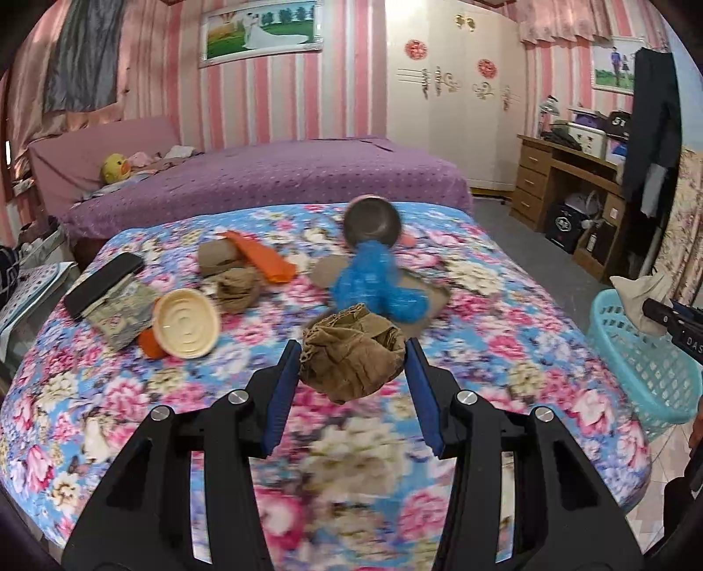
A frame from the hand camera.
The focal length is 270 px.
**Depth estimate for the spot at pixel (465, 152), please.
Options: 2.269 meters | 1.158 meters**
2.269 meters

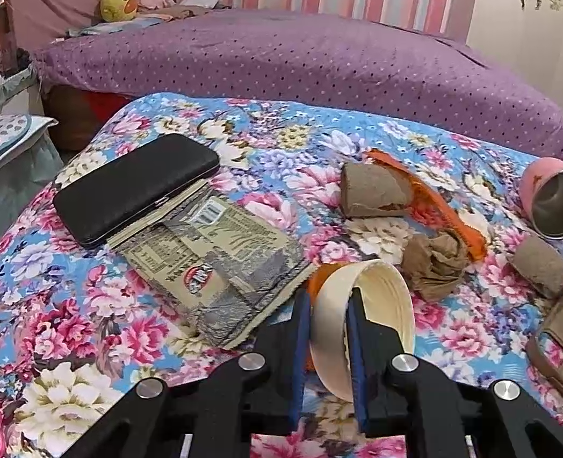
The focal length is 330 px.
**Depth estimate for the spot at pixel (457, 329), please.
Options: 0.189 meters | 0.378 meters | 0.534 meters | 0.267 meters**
0.189 meters

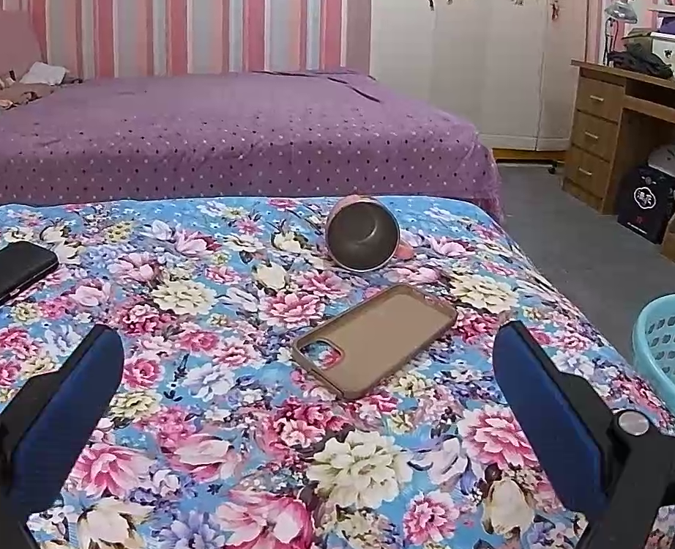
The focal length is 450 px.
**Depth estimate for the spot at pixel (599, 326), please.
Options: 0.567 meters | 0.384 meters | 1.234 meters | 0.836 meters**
1.234 meters

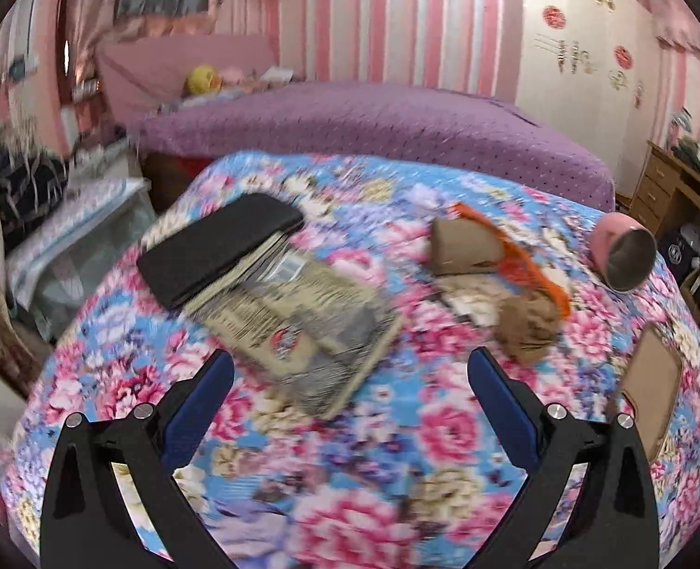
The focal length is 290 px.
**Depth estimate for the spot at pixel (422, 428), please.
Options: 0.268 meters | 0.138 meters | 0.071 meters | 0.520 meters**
0.138 meters

